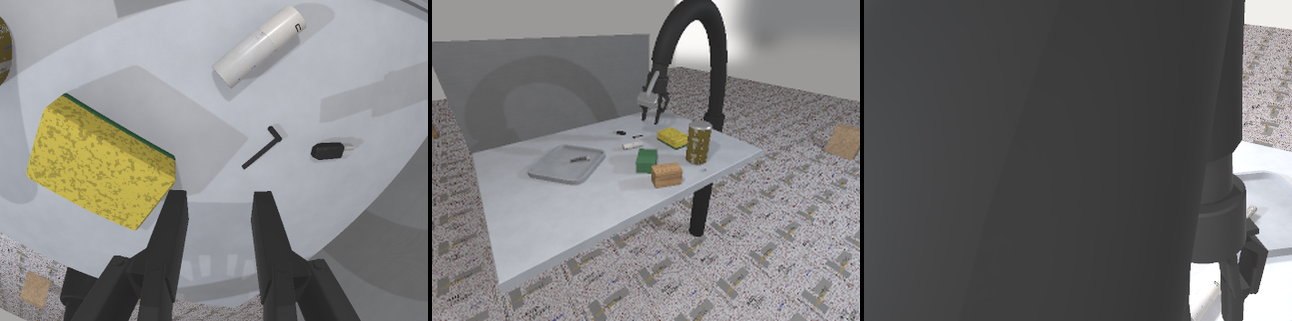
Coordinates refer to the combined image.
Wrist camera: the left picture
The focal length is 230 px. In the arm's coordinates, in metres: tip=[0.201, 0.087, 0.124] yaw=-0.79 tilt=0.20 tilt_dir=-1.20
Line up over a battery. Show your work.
Battery: at (259, 46)
Where the gripper would land: (204, 145)
Offset right in the image ≈ 0.035 m
Offset up in the image ≈ 0.081 m
Image right, in the arm's axes = (cos(yaw), sin(yaw)) = (cos(-0.79), sin(-0.79)) = (0.704, -0.710)
Image up, in the arm's axes = (-sin(yaw), cos(yaw)) = (0.710, 0.704)
Move = offset right × image right + offset up × image up = 0.035 × (0.704, -0.710) + 0.081 × (0.710, 0.704) = (0.082, 0.032) m
Goal = tip + move = (0.201, 0.087) + (0.082, 0.032) = (0.283, 0.119) m
Length of the move = √(0.082² + 0.032²) = 0.088 m
Already lined up (within 0.02 m)? 0.088 ≥ 0.02, so no
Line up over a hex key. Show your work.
Hex key: at (264, 148)
Where the gripper would land: (204, 145)
Offset right in the image ≈ 0.052 m
Offset up in the image ≈ -0.006 m
Image right, in the arm's axes = (cos(yaw), sin(yaw)) = (cos(-0.79), sin(-0.79)) = (0.704, -0.710)
Image up, in the arm's axes = (-sin(yaw), cos(yaw)) = (0.710, 0.704)
Move = offset right × image right + offset up × image up = 0.052 × (0.704, -0.710) + (-0.006) × (0.710, 0.704) = (0.032, -0.041) m
Goal = tip + move = (0.201, 0.087) + (0.032, -0.041) = (0.233, 0.046) m
Length of the move = √(0.032² + (-0.041)²) = 0.052 m
Already lined up (within 0.02 m)? 0.052 ≥ 0.02, so no
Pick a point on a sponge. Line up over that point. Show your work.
Sponge: at (99, 163)
Where the gripper would land: (204, 145)
Offset right in the image ≈ -0.076 m
Offset up in the image ≈ 0.012 m, ignoring height (the point only appears below the landing spot because of the viewpoint)
Image right, in the arm's axes = (cos(yaw), sin(yaw)) = (cos(-0.79), sin(-0.79)) = (0.704, -0.710)
Image up, in the arm's axes = (-sin(yaw), cos(yaw)) = (0.710, 0.704)
Move = offset right × image right + offset up × image up = -0.076 × (0.704, -0.710) + 0.012 × (0.710, 0.704) = (-0.045, 0.062) m
Goal = tip + move = (0.201, 0.087) + (-0.045, 0.062) = (0.156, 0.149) m
Length of the move = √((-0.045)² + 0.062²) = 0.077 m
Already lined up (within 0.02 m)? 0.077 ≥ 0.02, so no
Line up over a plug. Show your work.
Plug: at (332, 150)
Where the gripper would land: (204, 145)
Offset right in the image ≈ 0.119 m
Offset up in the image ≈ -0.011 m
Image right, in the arm's axes = (cos(yaw), sin(yaw)) = (cos(-0.79), sin(-0.79)) = (0.704, -0.710)
Image up, in the arm's axes = (-sin(yaw), cos(yaw)) = (0.710, 0.704)
Move = offset right × image right + offset up × image up = 0.119 × (0.704, -0.710) + (-0.011) × (0.710, 0.704) = (0.076, -0.092) m
Goal = tip + move = (0.201, 0.087) + (0.076, -0.092) = (0.277, -0.005) m
Length of the move = √(0.076² + (-0.092)²) = 0.119 m
Already lined up (within 0.02 m)? 0.119 ≥ 0.02, so no
